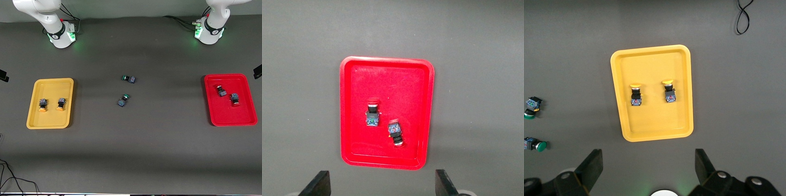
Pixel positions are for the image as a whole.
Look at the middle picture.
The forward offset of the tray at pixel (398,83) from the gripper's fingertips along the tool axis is 15.1 in.
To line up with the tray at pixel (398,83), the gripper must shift right.
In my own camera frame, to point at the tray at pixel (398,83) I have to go up.
